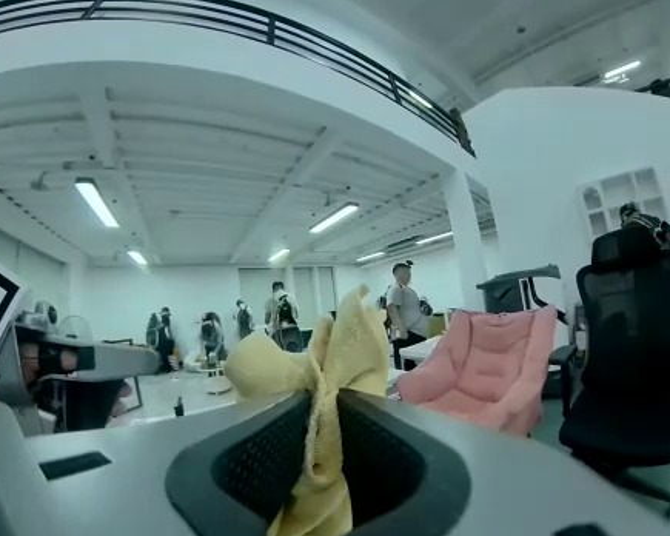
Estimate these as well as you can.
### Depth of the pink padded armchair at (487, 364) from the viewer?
~111 cm

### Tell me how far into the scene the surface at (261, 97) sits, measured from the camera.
~130 cm

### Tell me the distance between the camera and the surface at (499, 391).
~96 cm

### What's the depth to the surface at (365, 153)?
~255 cm

